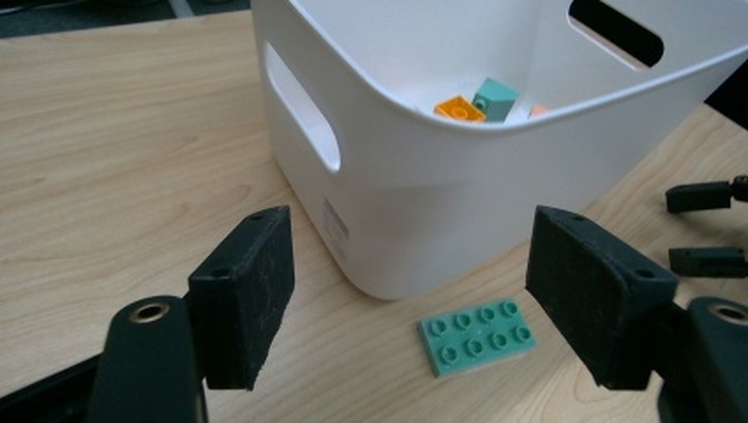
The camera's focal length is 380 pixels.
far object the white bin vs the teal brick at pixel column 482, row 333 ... the teal brick
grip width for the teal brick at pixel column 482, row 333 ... 0.030 m
